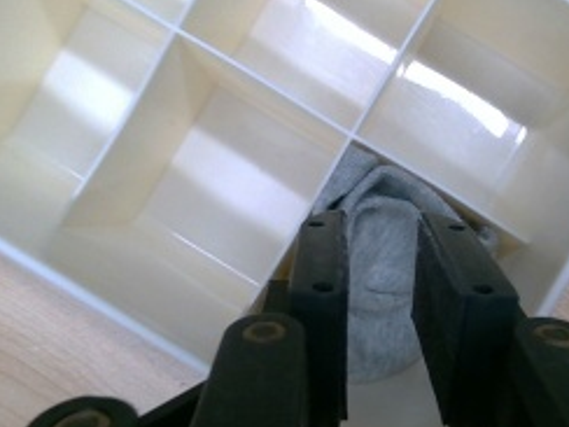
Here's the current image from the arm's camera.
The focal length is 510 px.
> Tell me by how much the spot at x=488, y=180 is farther from the camera than the grey cloth at pixel x=376, y=274.
About 4.0 centimetres
> What is the distance between the camera and the spot at x=509, y=318?
About 7.1 centimetres
> distance camera the spot at x=248, y=229
About 19.0 centimetres
> In terms of distance to the camera, which is greater: the spot at x=332, y=351 or the spot at x=544, y=141?
The spot at x=544, y=141
> Is the spot at x=22, y=204 farther from the camera than the spot at x=85, y=124, or is it the other way around?
The spot at x=85, y=124
